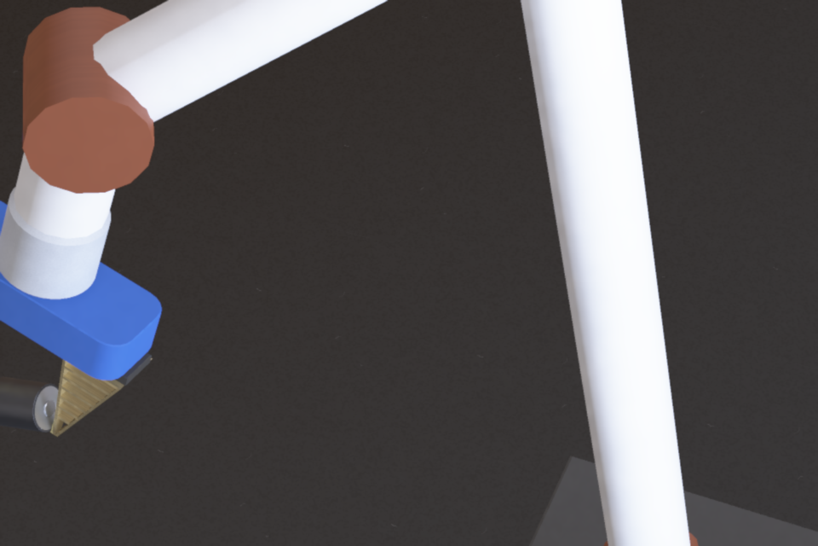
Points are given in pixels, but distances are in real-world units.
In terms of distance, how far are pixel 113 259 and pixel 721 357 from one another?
2.260 feet

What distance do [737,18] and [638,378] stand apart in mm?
2037

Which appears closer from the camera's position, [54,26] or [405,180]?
[54,26]

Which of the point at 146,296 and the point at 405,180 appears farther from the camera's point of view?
the point at 405,180

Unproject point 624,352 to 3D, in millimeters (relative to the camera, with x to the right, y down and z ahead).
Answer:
(114, 42, 1447)

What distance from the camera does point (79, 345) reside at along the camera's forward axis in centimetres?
137.7

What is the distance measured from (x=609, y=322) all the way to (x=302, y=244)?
1702 millimetres

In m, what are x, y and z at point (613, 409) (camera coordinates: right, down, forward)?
(0.110, 0.073, 1.480)

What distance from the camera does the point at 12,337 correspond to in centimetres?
299.3

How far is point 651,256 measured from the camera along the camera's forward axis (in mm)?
1419

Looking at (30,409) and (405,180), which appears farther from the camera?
(405,180)

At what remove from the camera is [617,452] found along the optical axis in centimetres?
150.6

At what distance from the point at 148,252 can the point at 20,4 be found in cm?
47.7

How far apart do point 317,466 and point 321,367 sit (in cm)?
14.4

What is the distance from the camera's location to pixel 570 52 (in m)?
1.299

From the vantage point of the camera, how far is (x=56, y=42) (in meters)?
1.311

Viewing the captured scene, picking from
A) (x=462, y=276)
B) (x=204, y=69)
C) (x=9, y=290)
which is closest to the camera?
(x=204, y=69)

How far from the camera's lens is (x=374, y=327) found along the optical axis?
3.027 meters

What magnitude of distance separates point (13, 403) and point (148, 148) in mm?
209

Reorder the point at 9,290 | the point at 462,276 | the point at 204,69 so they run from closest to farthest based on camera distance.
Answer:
1. the point at 204,69
2. the point at 9,290
3. the point at 462,276

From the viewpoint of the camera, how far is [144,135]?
129.8 centimetres

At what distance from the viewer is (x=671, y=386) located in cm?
298.1

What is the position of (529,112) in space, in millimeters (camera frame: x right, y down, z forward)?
(145, -193, 3298)
